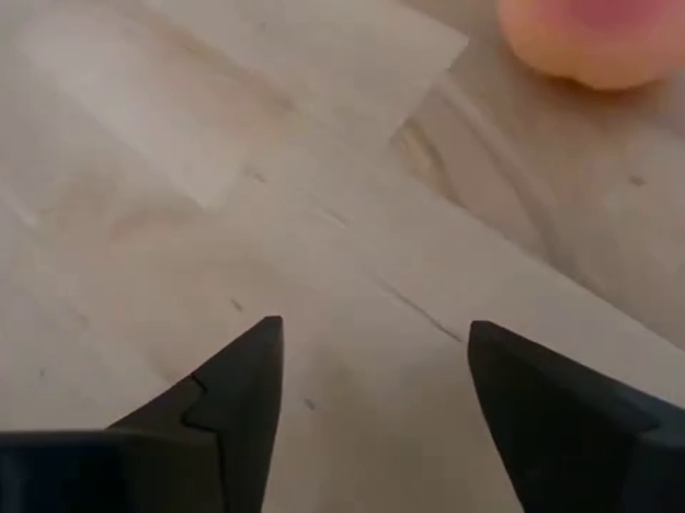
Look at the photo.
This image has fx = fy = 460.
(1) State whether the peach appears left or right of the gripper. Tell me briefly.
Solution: right
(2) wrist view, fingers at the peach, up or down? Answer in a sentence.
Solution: Move the hand up.
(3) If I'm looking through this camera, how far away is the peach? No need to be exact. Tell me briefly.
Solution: Depth: 0.10 m.
